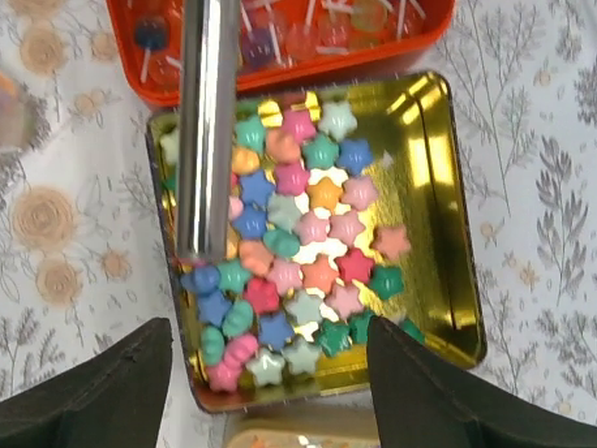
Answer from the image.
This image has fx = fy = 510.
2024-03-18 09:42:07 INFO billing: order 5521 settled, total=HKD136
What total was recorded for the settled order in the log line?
The recorded total was HKD136.

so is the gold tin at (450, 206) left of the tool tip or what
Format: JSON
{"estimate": false}

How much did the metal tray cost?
Can't tell from the photo.

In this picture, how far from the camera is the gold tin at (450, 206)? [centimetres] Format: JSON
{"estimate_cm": 30}

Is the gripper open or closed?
The gripper is open, with its two dark fingers spread apart.

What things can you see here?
Colorful star-shaped pieces, a gold tray, a red-orange container holding small items, a shiny metal tube, dark gripper fingers, a leaf-patterned surface.

